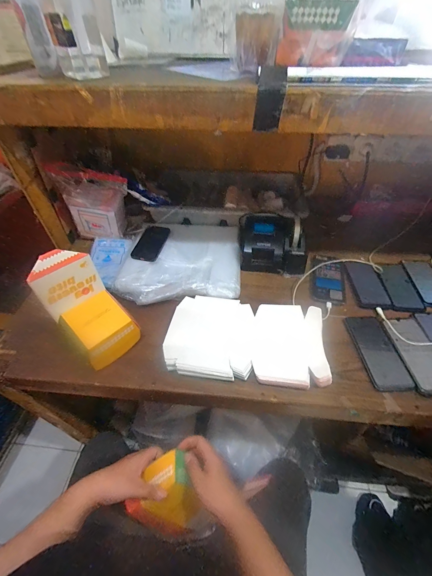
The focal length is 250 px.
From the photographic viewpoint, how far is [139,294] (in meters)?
0.610

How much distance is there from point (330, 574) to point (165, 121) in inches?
55.90

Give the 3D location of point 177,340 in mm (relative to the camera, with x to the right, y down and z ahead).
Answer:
(-81, 111, 531)

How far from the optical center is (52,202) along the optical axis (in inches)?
26.75

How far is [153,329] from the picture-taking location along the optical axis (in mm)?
578

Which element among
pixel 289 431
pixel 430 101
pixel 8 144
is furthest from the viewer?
pixel 289 431

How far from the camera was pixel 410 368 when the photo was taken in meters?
0.494

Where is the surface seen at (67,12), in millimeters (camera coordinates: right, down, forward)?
(-236, -438, 403)

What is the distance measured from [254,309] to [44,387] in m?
0.459

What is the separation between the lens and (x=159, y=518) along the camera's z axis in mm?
445

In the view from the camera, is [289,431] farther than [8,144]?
Yes

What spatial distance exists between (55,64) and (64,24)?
0.495 ft

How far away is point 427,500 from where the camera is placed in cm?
85.4

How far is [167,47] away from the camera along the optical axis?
0.633 metres

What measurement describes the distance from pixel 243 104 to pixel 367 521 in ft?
4.345

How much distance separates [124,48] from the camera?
2.054 ft

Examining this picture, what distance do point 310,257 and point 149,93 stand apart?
530 millimetres

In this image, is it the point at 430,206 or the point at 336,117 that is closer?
the point at 336,117

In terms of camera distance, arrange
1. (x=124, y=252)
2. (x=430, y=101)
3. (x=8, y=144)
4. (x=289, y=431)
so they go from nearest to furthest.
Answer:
(x=430, y=101)
(x=8, y=144)
(x=124, y=252)
(x=289, y=431)

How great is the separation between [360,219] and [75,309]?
2.828 ft

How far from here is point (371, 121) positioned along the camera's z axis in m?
0.433

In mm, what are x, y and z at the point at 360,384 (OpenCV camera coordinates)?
(273, 183, 480)

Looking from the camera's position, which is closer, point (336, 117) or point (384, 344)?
point (336, 117)
